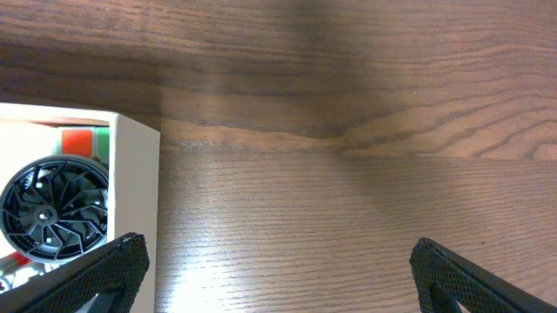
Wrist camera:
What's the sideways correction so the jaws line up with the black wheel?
left by 10.4 centimetres
